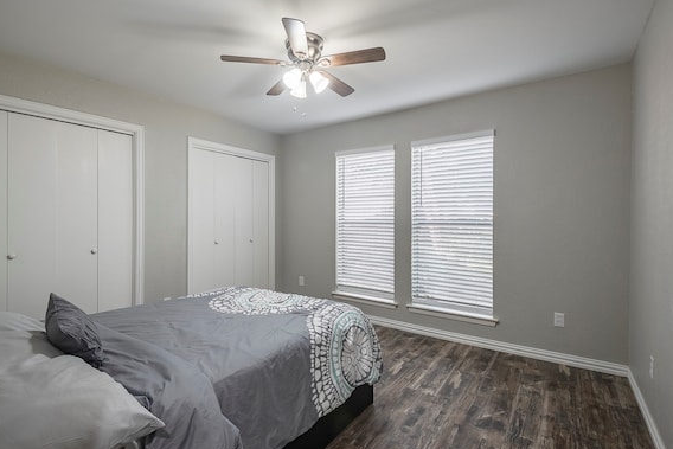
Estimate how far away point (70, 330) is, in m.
1.335
